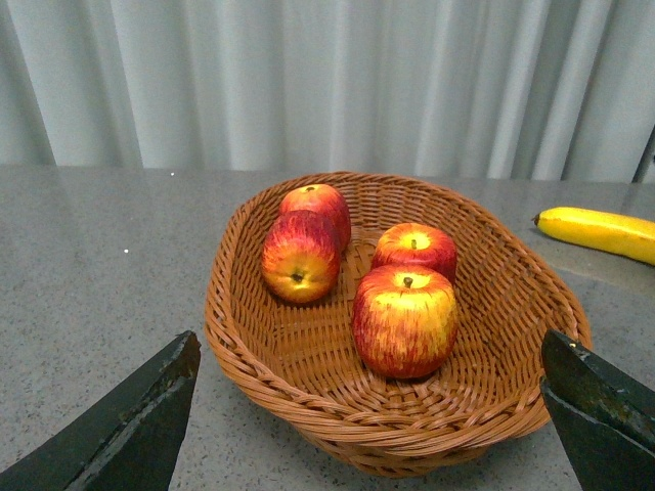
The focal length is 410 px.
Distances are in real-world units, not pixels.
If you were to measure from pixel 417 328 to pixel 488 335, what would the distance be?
0.091m

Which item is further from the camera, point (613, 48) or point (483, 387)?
point (613, 48)

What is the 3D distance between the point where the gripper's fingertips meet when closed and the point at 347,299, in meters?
0.252

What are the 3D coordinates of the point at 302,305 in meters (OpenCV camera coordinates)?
(-0.020, 0.044, 0.340)

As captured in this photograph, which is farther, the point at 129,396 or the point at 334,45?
the point at 334,45

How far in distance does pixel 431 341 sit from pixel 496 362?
66mm

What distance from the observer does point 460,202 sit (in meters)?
0.405

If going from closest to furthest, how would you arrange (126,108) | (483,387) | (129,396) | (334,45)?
(129,396), (483,387), (334,45), (126,108)

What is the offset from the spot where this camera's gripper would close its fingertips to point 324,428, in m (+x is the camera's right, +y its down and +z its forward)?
(-0.010, 0.055, 0.075)

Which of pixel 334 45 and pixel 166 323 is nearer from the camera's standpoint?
pixel 166 323

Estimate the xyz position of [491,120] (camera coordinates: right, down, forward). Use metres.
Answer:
(0.262, -0.210, 0.647)

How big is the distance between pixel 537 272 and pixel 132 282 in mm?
349

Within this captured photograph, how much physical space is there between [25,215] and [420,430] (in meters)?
0.551

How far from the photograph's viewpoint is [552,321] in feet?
0.844

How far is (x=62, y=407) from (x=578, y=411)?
29.2cm

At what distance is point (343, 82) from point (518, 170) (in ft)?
1.082

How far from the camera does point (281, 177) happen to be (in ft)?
2.133

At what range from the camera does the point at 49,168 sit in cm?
66.3

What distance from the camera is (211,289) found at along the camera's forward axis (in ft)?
0.866

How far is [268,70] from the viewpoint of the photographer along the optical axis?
61.8 centimetres

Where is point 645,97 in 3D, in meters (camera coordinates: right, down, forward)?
(0.470, -0.228, 0.597)

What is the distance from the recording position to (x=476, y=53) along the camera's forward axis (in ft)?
1.977

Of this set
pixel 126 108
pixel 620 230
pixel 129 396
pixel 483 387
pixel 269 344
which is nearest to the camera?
pixel 129 396

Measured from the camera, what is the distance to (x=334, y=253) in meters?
0.322

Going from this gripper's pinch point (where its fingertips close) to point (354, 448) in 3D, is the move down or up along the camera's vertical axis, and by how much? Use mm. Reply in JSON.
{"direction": "down", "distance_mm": 68}

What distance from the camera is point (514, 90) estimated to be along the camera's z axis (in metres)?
0.608

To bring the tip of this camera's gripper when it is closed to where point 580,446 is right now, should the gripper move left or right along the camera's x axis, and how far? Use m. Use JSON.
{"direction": "right", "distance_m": 0.044}
